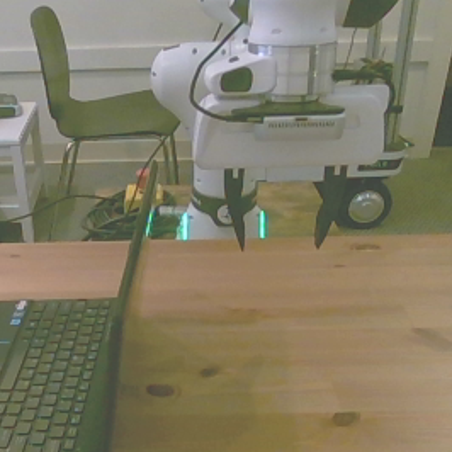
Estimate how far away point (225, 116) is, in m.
0.68
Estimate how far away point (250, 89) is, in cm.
65.6
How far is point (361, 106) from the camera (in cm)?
67.5
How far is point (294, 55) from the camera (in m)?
0.63
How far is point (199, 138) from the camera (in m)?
0.69
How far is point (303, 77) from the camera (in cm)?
64.0
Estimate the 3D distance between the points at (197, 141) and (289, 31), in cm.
13.7
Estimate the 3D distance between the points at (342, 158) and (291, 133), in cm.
6.2
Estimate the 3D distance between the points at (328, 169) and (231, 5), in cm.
19.8
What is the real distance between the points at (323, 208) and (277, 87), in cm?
15.3
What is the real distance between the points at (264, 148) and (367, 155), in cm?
10.8
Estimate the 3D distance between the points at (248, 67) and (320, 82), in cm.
7.0
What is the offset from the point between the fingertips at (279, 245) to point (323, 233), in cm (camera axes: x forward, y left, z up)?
-2.0, -4.5, 1.2
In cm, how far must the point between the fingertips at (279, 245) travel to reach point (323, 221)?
5.6
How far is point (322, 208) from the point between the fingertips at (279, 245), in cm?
6.4
